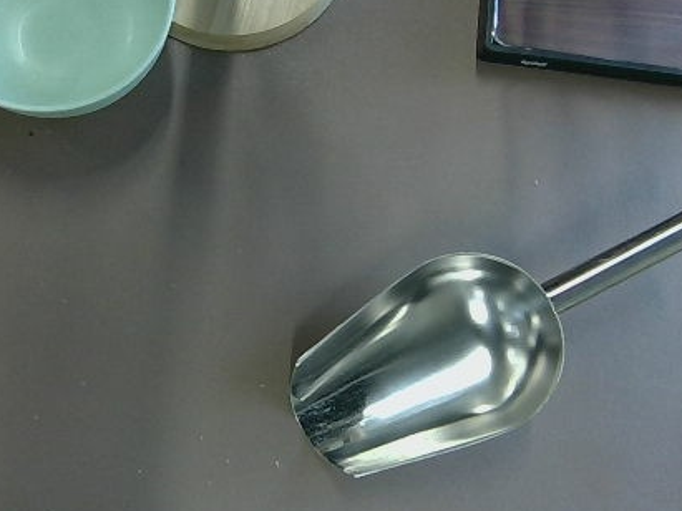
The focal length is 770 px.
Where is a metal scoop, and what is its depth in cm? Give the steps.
Position in the image: (445, 362)
Opposite edges: (479, 254), (532, 413)
Apparent size = sqrt((532 - 479)^2 + (413 - 254)^2) = 168 px
True size ≈ 8.8 cm
Distance from the camera = focal length * true size / apparent size = 770 * 8.8 / 168 = 40.3 cm
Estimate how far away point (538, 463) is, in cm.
43.8
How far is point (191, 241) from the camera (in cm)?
44.5
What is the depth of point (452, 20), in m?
0.481
